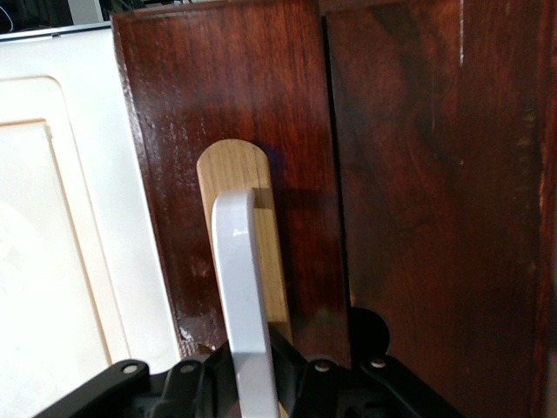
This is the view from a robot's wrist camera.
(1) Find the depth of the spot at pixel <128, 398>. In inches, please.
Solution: Close to 3.8 inches.
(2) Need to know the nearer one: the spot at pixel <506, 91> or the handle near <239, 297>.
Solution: The handle near <239, 297> is nearer.
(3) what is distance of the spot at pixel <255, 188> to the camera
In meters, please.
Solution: Depth: 0.147 meters.
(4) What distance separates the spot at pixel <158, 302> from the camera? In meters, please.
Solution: 0.181 meters or so.
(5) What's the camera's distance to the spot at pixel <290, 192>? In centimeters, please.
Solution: The spot at pixel <290, 192> sits about 15.1 centimeters away.
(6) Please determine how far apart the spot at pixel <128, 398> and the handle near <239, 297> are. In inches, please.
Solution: It comes to 1.8 inches.
